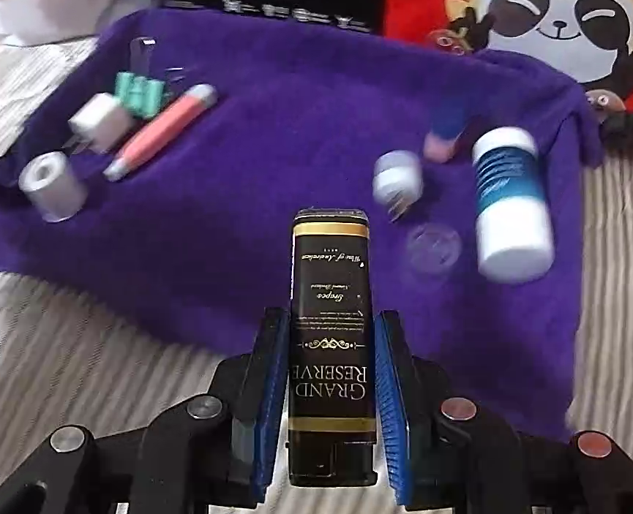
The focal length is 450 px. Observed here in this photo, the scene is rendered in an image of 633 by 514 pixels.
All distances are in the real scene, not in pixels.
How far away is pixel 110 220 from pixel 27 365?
0.098m

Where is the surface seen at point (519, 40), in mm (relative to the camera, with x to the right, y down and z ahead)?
(128, -134, 239)

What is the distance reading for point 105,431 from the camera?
18.8cm

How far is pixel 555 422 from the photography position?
145 millimetres

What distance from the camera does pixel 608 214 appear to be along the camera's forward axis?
23.2cm

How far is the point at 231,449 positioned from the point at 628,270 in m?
0.238

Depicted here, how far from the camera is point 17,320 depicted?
21.6cm

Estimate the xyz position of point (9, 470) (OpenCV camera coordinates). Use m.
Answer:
(-0.158, 0.115, 0.174)

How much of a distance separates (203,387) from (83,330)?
75 mm

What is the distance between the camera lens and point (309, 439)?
0.108m

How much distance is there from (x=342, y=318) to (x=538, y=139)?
19.2 centimetres

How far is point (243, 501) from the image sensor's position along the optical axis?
0.070m

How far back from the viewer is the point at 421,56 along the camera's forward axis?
0.835ft

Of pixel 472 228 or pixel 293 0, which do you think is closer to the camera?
pixel 472 228

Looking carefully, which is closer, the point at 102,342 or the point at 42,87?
the point at 102,342

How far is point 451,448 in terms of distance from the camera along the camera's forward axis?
7.4 centimetres

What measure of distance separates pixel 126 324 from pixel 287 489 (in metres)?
0.112

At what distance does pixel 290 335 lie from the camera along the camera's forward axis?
4.60 inches

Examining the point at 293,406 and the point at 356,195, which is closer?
the point at 293,406

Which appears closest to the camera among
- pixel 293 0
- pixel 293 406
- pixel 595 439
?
pixel 595 439

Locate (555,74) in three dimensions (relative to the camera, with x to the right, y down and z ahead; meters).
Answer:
(0.144, -0.107, 0.228)

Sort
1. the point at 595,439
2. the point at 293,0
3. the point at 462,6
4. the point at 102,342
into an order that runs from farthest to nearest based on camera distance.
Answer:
1. the point at 293,0
2. the point at 462,6
3. the point at 102,342
4. the point at 595,439

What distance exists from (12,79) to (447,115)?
1.282 feet
